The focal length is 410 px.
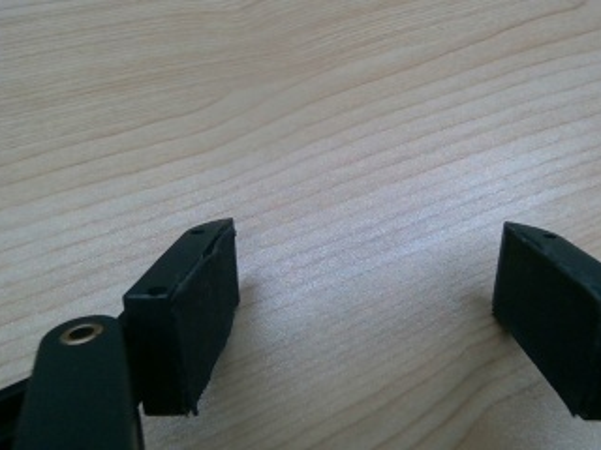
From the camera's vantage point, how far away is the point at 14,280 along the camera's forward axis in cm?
11.3

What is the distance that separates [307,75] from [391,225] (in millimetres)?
68

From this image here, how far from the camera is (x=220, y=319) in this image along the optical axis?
8.2 cm

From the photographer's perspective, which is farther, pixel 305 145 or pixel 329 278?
pixel 305 145

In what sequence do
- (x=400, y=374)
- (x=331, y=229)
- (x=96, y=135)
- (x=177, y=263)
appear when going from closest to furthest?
(x=177, y=263), (x=400, y=374), (x=331, y=229), (x=96, y=135)

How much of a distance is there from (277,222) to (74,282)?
56 millimetres

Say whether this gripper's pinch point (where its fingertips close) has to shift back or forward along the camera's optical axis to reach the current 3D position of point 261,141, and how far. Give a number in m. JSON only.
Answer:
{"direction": "forward", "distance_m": 0.021}

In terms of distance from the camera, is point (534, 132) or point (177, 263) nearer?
point (177, 263)

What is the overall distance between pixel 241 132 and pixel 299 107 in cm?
2.2

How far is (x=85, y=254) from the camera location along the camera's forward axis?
116 millimetres

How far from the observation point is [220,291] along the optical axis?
82mm

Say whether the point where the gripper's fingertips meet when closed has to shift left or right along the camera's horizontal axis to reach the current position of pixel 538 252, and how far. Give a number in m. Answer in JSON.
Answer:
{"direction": "right", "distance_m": 0.028}

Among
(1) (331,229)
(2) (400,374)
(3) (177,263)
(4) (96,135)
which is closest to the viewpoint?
(3) (177,263)

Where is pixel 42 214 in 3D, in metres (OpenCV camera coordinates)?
(-0.075, -0.003, 0.124)

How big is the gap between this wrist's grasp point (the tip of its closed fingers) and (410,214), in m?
0.019

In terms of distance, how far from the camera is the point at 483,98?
0.455 ft

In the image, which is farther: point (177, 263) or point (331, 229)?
point (331, 229)

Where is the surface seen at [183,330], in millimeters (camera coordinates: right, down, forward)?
(-19, 17, 66)

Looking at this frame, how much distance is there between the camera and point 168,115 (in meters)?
0.141

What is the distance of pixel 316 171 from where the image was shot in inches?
4.97

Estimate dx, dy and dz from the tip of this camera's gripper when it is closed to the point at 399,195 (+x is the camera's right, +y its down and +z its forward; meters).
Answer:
(0.012, -0.016, 0.007)

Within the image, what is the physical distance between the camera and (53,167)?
132 mm

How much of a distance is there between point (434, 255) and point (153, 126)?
3.92 inches

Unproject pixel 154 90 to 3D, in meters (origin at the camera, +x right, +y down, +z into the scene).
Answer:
(-0.051, -0.048, 0.148)

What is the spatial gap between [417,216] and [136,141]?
9.3cm

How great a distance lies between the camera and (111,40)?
16.4 centimetres
